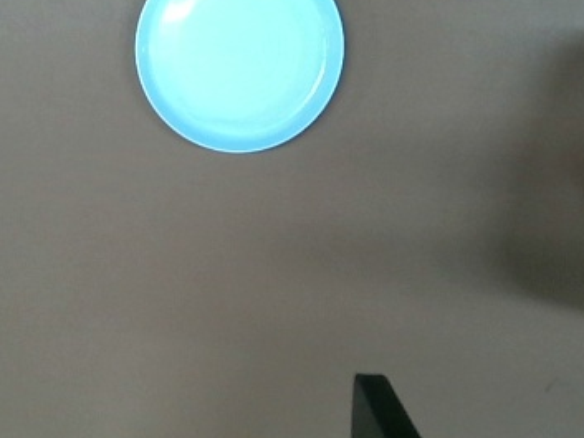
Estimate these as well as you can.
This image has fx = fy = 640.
Operator: Could you estimate how far the surface at x=300, y=68 is from the camera (mm)? Digits only.
Robot: 579
Operator: I want to know how far the surface at x=182, y=304 is from the camera. Use mm. Digits only.
Robot: 636
Operator: what depth is the surface at x=364, y=306 at
Use mm. Digits only.
Robot: 649
Operator: Tell me the distance from the camera to the surface at x=417, y=81. Use mm. Digits only.
Robot: 597
Operator: Please tell me the depth of the surface at x=100, y=428 as seen from the camera. Use mm. Digits only.
Robot: 664
Operator: How far are the surface at x=300, y=68 and the surface at x=417, y=81 from each other (mm)? Digits only.
Robot: 108
